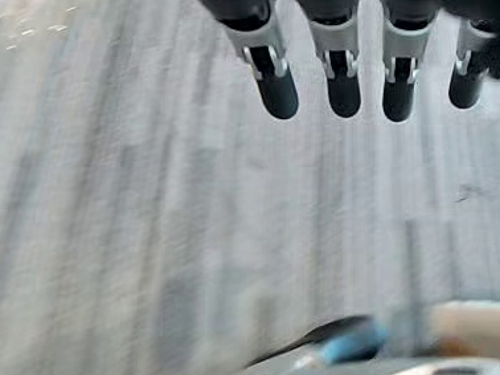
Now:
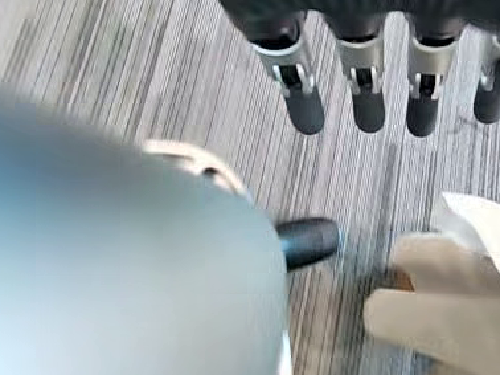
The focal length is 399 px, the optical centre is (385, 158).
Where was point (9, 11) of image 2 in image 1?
[10, 146]
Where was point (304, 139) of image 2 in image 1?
[324, 230]
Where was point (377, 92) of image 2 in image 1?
moved
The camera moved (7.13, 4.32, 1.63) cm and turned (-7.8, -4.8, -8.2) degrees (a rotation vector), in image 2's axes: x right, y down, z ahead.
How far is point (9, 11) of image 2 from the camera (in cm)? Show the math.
Same point in image 1: (10, 146)
Lens distortion: small
With the camera's turn undone = (10, 146) rotated by (7.8, 4.8, 8.2) degrees = (70, 45)
Shift in x = 70 − 9 = 61 px
Pixels from centre = 70 − 385 = -315 px
Depth = (focal length × move right − pixels from centre × move ahead) / shift = (399 × 7.13 − (-315) × 1.63) / 61 = (2844.87 − (-513.45)) / 61 = 3358.32 / 61 = 55.1 cm
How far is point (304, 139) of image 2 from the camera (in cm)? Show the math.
Same point in image 1: (324, 230)
Lens distortion: small
With the camera's turn undone = (324, 230) rotated by (7.8, 4.8, 8.2) degrees = (353, 168)
Shift in x = 353 − 304 = 49 px
Pixels from centre = 353 − 385 = -32 px
Depth = (focal length × move right − pixels from centre × move ahead) / shift = (399 × 7.13 − (-32) × 1.63) / 49 = (2844.87 − (-52.16)) / 49 = 2897.03 / 49 = 59.1 cm
